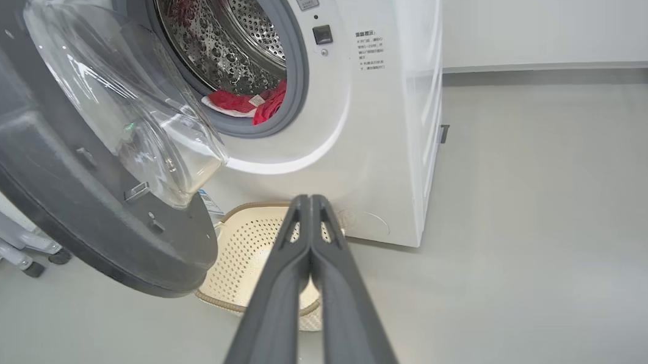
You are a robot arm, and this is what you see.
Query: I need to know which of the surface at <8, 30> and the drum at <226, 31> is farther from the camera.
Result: The drum at <226, 31>
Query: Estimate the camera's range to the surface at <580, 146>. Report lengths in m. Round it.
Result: About 0.69m
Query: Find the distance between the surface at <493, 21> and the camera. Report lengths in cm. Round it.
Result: About 76cm
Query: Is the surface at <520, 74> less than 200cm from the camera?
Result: Yes
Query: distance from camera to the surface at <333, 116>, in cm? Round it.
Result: About 43cm
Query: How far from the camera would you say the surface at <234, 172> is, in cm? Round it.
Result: About 58cm
